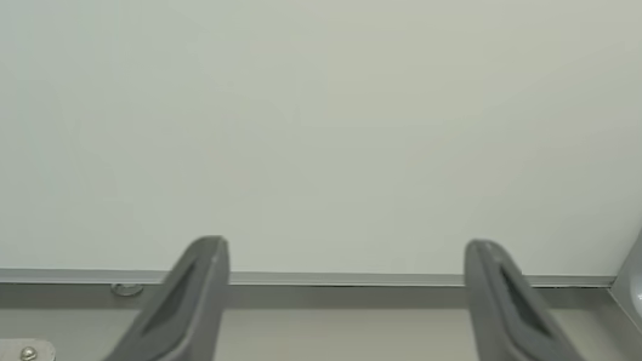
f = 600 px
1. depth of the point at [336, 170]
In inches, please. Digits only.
25.6
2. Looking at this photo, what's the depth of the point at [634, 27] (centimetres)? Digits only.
60.5
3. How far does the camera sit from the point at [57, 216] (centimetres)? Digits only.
62.8
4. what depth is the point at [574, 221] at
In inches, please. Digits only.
28.8
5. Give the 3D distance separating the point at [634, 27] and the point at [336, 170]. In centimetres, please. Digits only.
32.6
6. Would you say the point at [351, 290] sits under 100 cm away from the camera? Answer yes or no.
yes
